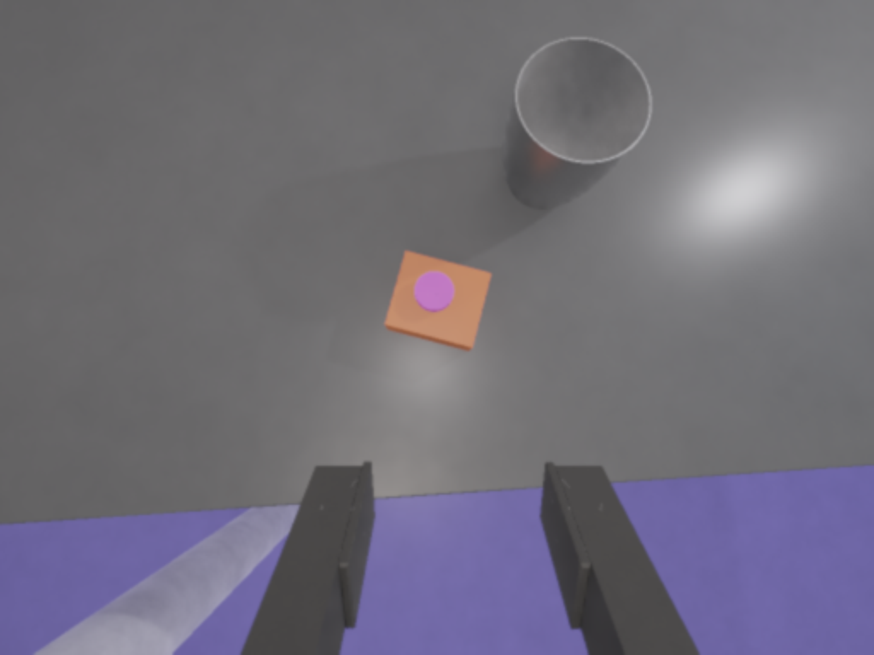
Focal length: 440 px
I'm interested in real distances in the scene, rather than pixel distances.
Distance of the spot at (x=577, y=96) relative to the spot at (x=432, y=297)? 0.21 m
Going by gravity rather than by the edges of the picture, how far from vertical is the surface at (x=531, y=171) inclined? 3°
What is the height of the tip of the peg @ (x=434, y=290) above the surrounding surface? 0.01 m
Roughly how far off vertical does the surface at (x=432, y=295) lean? 90°
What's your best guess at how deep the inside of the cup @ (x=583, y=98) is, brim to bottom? 0.11 m
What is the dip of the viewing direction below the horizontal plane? 81°
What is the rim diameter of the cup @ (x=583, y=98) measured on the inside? 0.09 m
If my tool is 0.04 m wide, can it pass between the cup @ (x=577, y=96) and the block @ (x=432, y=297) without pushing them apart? yes
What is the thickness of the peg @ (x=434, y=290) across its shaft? 0.03 m
